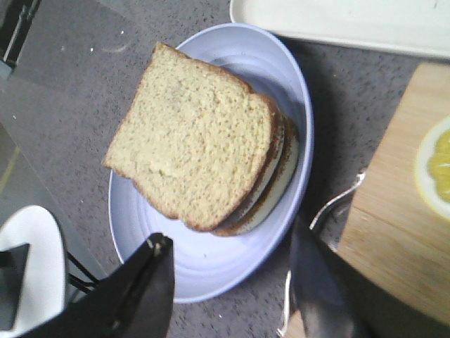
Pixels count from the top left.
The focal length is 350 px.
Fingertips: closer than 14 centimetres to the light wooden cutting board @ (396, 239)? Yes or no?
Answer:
yes
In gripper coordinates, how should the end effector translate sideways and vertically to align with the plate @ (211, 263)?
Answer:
The in-plane displacement from the gripper axis to the plate @ (211, 263) amounts to 0.5 inches to the left and 3.7 inches down.
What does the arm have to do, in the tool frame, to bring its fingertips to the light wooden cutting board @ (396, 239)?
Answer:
It's 3.3 inches to the right, 1.1 inches down and 2.1 inches forward in the gripper's frame.
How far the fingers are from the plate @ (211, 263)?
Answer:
Around 6.1 inches to the plate @ (211, 263).
